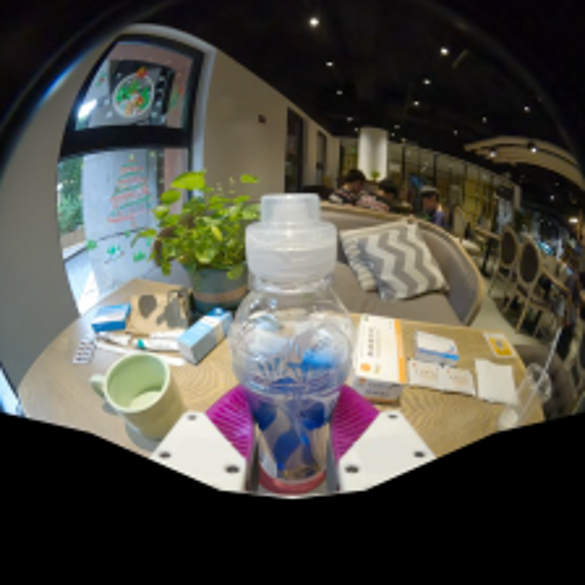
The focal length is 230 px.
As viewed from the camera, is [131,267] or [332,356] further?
[131,267]

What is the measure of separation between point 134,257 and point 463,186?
674.3 centimetres

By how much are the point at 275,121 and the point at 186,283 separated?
278.0cm

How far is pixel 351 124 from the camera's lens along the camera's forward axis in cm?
407.3

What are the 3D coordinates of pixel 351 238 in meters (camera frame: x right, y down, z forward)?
(0.320, -0.293, 1.228)

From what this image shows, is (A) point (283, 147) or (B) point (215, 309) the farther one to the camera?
(A) point (283, 147)

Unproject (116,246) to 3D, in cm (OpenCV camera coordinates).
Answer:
(-107.3, -26.8, 104.0)

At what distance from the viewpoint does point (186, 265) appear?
405mm

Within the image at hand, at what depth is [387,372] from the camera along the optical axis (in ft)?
0.94

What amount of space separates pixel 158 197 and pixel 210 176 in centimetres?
51.0

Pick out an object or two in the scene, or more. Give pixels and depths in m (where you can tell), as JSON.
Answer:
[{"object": "bright window", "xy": [116, 189]}, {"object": "leafy green plant", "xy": [205, 228], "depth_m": 0.372}, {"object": "pale green cup", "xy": [137, 387], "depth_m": 0.251}, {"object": "pale translucent cap", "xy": [291, 244]}, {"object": "zigzag-patterned cushion", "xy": [398, 257], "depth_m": 1.056}, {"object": "clear plastic bottle", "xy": [291, 353]}]

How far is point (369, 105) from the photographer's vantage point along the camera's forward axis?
10.482 feet

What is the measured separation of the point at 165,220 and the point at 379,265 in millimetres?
970

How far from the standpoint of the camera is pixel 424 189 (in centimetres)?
200.8

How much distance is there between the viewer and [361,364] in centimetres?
29.8

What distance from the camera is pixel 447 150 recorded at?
377.1cm

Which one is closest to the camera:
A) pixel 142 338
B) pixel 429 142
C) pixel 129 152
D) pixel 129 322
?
pixel 142 338

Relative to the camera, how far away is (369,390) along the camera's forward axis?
28.6 centimetres
